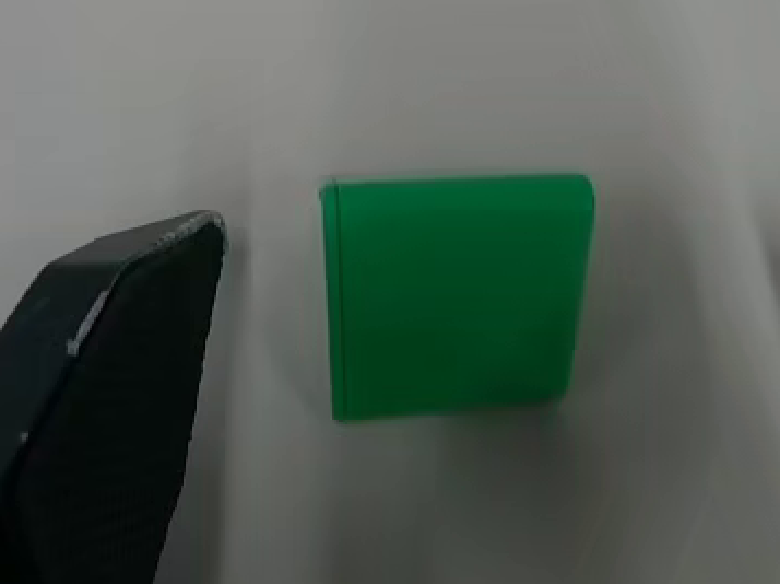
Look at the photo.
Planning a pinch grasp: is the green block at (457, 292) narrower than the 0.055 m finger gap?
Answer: Yes.
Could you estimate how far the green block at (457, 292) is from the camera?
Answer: It's 0.100 m away.
